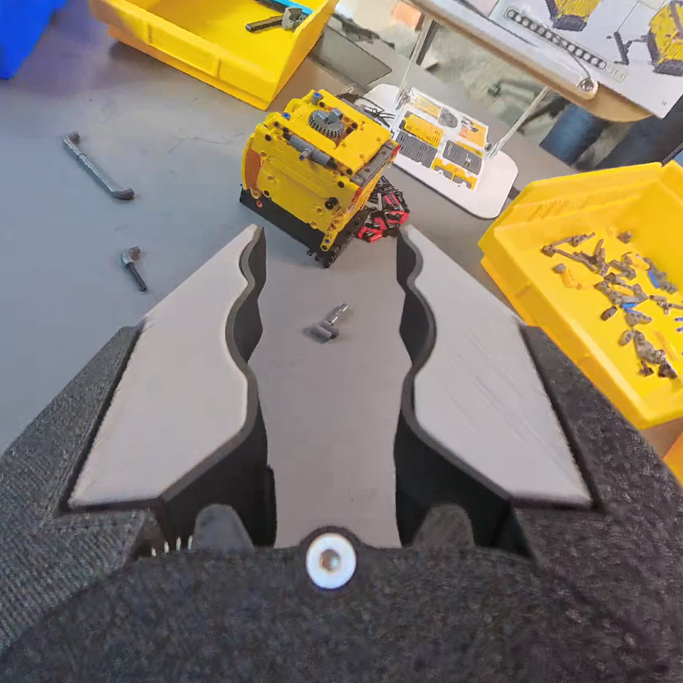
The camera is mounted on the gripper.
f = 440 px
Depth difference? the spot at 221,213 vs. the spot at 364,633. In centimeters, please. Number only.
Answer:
32.7
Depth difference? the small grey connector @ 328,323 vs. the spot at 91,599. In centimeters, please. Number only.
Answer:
29.9
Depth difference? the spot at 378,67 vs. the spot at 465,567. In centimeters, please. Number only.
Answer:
54.7
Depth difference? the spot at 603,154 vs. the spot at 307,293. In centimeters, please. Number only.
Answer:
134.2
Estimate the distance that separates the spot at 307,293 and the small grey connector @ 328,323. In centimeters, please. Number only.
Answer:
3.6
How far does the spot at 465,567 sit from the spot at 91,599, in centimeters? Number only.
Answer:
4.1
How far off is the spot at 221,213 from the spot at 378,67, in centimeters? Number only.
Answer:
40.5
